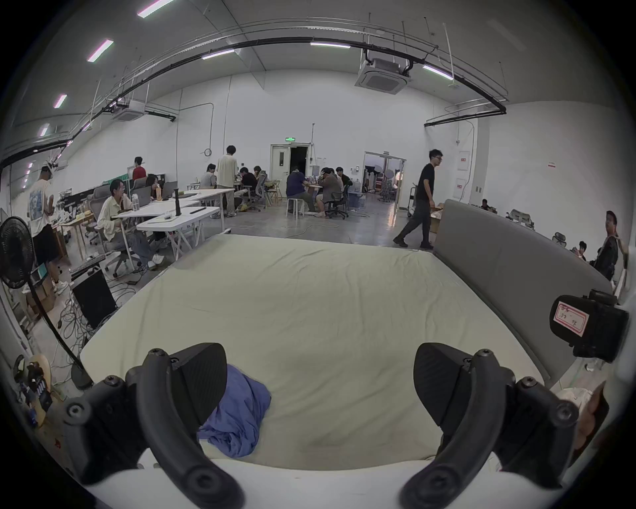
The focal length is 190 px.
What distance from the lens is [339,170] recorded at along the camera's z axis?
5.06 metres

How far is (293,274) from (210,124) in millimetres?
8359

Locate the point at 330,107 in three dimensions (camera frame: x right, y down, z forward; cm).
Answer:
(45.6, -552.5, 567.4)

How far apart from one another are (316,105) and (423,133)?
4.43m

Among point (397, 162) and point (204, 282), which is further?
point (397, 162)

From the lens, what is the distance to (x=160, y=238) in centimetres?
217.9

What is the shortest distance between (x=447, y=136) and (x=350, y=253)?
8.59 m

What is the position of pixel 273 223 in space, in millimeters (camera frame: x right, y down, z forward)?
(-940, -655, 3827)

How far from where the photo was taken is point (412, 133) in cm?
594.9

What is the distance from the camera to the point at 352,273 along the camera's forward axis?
109.5cm

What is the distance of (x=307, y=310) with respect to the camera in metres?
0.78

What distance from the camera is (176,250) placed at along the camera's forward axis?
1.44 meters

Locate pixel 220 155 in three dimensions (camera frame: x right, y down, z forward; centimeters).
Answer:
(-393.6, -404.1, 629.1)

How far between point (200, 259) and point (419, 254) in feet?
5.55

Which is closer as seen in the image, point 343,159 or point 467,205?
point 467,205

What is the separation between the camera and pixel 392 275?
110.8cm

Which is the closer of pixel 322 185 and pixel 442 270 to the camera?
pixel 442 270

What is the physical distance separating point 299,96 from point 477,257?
769.5 cm

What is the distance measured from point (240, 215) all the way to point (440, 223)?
426.3 cm

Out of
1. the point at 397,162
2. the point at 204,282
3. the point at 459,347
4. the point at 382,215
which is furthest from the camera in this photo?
the point at 397,162

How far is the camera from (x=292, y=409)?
391mm

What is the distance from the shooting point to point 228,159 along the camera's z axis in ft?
10.73

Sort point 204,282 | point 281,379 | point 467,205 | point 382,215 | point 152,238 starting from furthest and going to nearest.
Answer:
1. point 382,215
2. point 152,238
3. point 467,205
4. point 204,282
5. point 281,379
